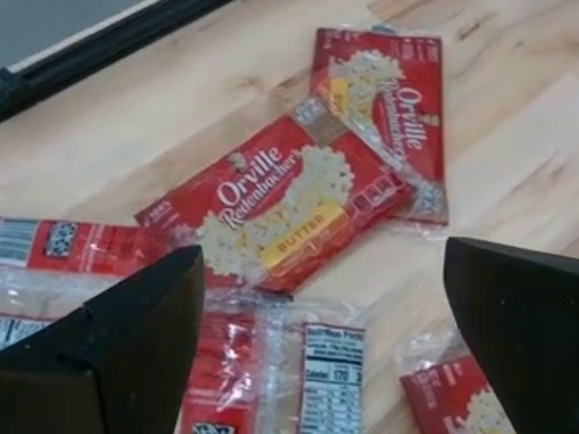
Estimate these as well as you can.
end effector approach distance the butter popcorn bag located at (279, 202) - 22.3 centimetres.
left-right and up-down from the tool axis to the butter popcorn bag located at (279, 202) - Left 0.8 centimetres; down 8.1 centimetres.
